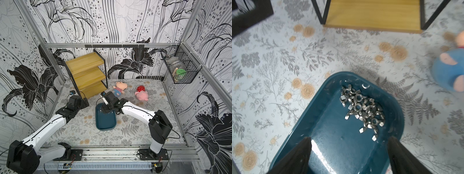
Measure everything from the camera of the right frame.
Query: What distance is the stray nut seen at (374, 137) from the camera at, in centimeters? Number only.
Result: 21.3
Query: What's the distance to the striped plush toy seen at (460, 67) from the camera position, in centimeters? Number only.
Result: 17.6
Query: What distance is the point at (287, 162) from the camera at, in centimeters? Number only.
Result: 6.4
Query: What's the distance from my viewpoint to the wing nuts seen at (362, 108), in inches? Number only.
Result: 9.1
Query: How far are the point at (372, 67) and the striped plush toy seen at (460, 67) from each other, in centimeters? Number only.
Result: 16.7
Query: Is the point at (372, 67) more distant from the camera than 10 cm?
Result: yep
